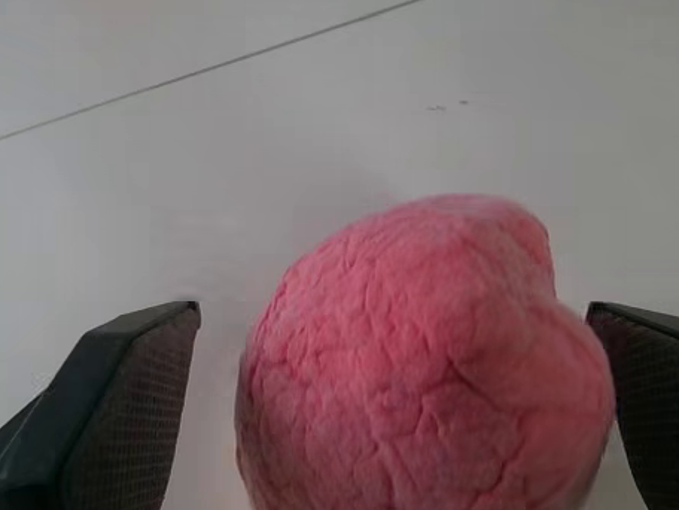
1. What depth does the camera see the spot at (450,375) at?
0.064m, roughly.
2. Find the distance between the spot at (663,431) and the spot at (450,375).
About 0.036m, straight-line.
3. Between the spot at (431,437) and the spot at (460,348), what's the distance?
They're about 0.011m apart.
4. The spot at (356,463) is how far from the spot at (352,431)?
Estimated: 0.004m.
5. For this image, determine the depth of the spot at (460,348).
0.064m from the camera.
6. For this image, determine the depth of the spot at (663,431).
Roughly 0.077m from the viewpoint.
7. From the camera, how far is the spot at (352,431)?
That's 0.067m.
